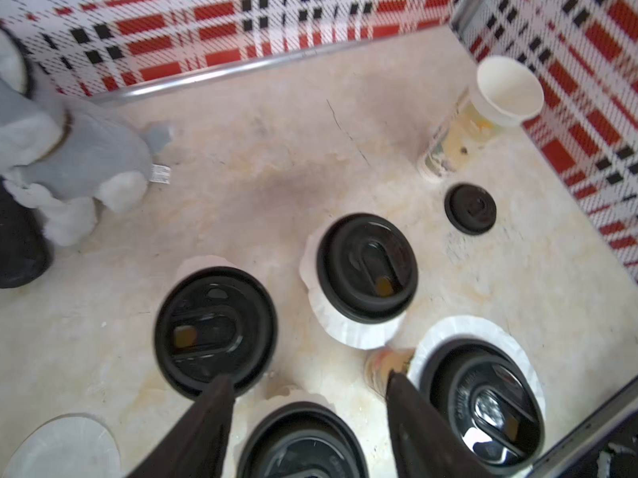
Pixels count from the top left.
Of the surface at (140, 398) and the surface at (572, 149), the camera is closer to the surface at (140, 398).
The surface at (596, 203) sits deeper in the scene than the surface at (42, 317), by 23.8 centimetres.
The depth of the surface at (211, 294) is 19.1 centimetres.
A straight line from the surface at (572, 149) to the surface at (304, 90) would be 55.6 centimetres long.
